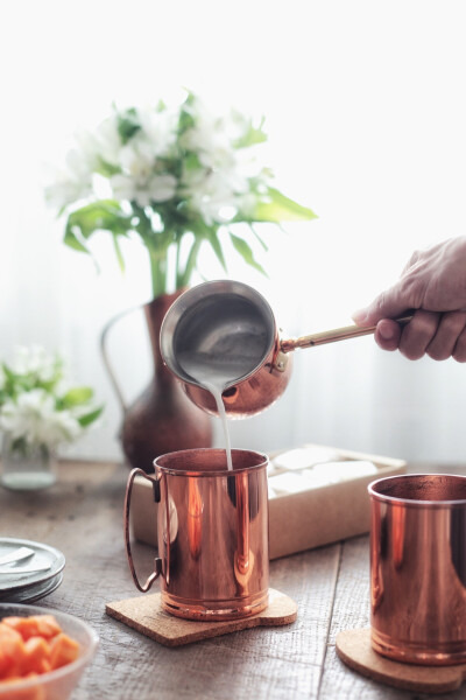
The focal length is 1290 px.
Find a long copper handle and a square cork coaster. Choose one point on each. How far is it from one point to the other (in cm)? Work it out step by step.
Long copper handle: at (333, 335), depth ≈ 98.6 cm
Square cork coaster: at (189, 628), depth ≈ 91.7 cm
Difference across the image ≈ 23.6 cm
Depth difference = 98.6 - 91.7 = 6.9 cm
Total distance = √(difference across the image² + depth difference²) = √(23.6² + 6.9²) = 24.6 cm
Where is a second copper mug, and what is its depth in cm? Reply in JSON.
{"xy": [209, 533], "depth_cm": 92.4}
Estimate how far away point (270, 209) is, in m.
1.320
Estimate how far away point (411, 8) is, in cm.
146.8
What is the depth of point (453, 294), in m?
1.001
